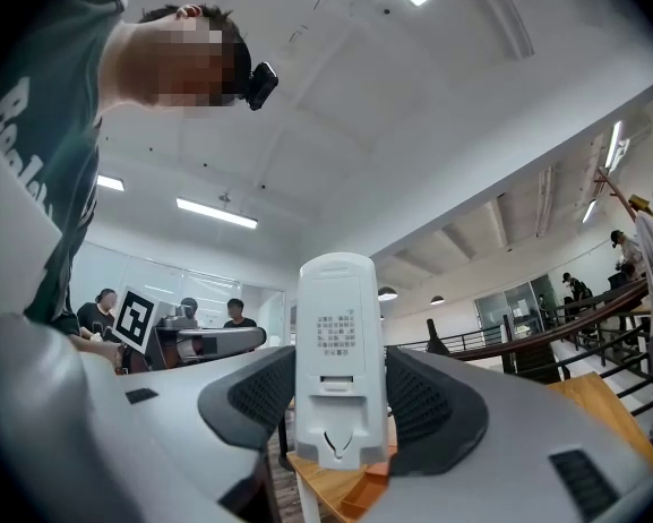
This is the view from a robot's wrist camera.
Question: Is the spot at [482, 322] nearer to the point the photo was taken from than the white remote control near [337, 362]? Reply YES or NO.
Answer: NO

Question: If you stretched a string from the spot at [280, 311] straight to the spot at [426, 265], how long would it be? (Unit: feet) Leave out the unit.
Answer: 16.7

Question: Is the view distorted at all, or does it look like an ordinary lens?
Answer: Strong wide-angle, fisheye-like distortion

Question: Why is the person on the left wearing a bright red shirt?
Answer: The shirt of the person on the left is actually dark green, with white lettering on it.

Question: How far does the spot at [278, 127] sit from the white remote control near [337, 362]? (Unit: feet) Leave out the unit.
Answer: 9.2

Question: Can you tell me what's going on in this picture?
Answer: A gripper with dark textured fingers holds a white plastic device upright in a bright indoor workspace, with a person in a head-mounted device close by on the left and other people in the background.

